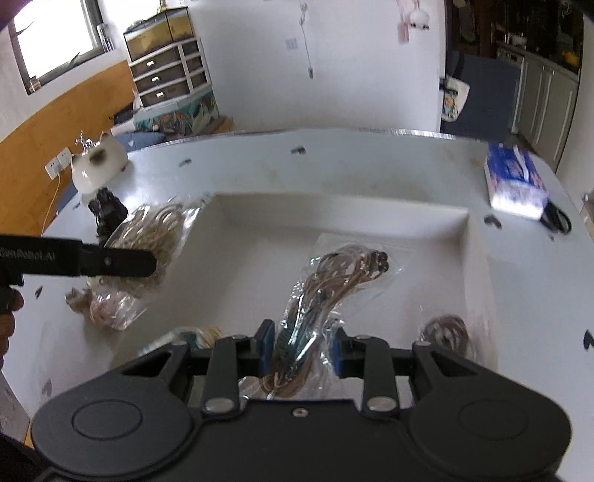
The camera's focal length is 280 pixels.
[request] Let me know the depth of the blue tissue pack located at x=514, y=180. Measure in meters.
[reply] 0.278 meters
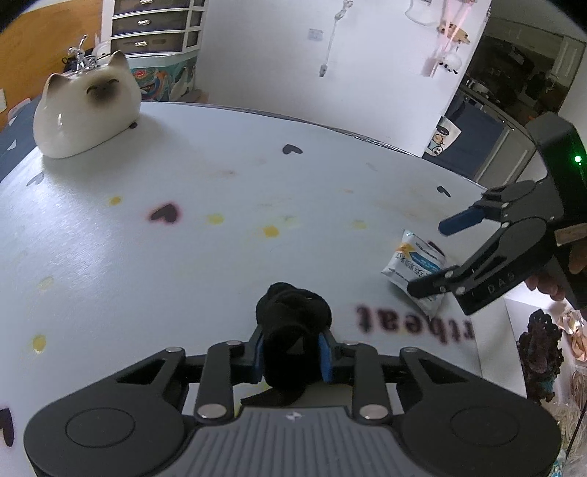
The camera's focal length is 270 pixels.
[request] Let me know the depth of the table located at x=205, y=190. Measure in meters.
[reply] 0.260 meters
